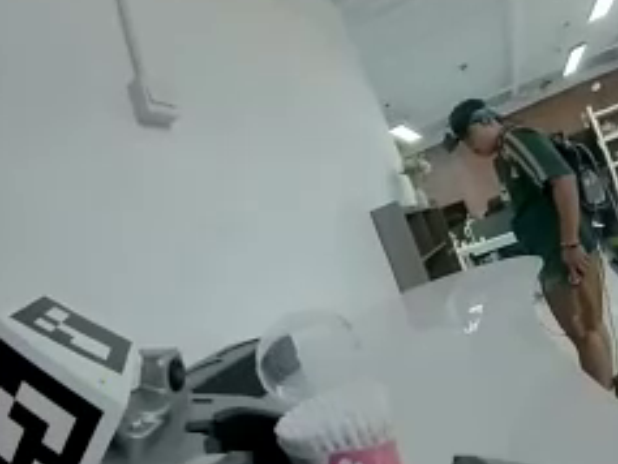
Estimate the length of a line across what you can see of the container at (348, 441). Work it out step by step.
Actual size ~ 4.9 cm
Edge pixels: (290, 458), (395, 436)
Size in pixels = sqrt((395 - 290)**2 + (458 - 436)**2) = 107 px
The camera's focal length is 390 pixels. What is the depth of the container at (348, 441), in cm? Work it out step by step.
Depth = focal length * actual size / size in pixels = 390 * 4.9 / 107 = 17.9 cm
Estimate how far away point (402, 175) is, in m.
2.298
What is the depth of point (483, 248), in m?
4.271
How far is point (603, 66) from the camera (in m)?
4.448
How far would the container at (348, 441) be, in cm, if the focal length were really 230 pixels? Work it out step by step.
Depth = focal length * actual size / size in pixels = 230 * 4.9 / 107 = 10.5 cm
